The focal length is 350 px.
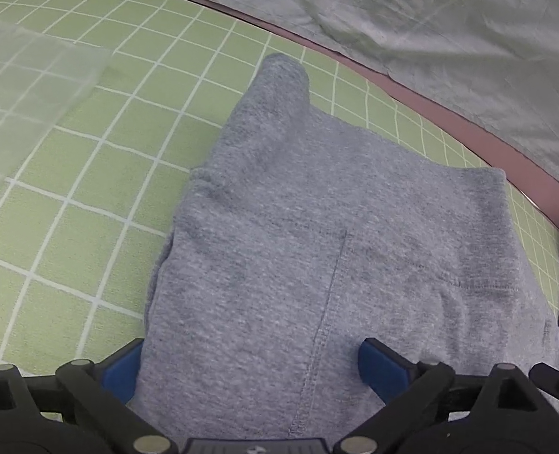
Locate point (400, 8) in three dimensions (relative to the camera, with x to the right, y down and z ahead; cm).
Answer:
(13.0, -23.3, 30.2)

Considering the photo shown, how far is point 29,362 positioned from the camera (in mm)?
124

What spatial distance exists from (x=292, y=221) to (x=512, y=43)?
36.6 centimetres

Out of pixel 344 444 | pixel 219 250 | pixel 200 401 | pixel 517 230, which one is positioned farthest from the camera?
pixel 517 230

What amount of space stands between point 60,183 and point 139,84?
0.102m

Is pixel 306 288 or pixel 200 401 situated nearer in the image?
pixel 200 401

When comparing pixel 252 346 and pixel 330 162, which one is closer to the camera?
pixel 252 346

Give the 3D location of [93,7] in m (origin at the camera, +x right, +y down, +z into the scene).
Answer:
(-0.173, -0.220, 0.255)

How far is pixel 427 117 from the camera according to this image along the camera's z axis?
0.389 meters

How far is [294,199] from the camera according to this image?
0.168m

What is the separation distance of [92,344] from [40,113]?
0.156 m

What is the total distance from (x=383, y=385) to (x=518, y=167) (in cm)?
47.6

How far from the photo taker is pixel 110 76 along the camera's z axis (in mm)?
222

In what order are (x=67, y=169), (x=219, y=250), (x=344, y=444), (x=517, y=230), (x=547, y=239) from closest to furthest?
(x=344, y=444)
(x=219, y=250)
(x=67, y=169)
(x=517, y=230)
(x=547, y=239)

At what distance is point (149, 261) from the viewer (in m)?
0.174

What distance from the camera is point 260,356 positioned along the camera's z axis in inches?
5.03

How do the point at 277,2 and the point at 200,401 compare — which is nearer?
the point at 200,401

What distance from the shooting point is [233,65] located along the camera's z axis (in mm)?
281

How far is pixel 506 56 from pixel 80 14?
0.454m

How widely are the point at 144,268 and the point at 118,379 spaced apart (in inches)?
3.11

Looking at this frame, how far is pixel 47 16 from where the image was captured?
0.228m

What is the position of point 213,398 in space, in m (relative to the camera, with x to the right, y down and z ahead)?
(-0.024, 0.064, 0.118)

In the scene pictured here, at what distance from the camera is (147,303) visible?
5.91 inches
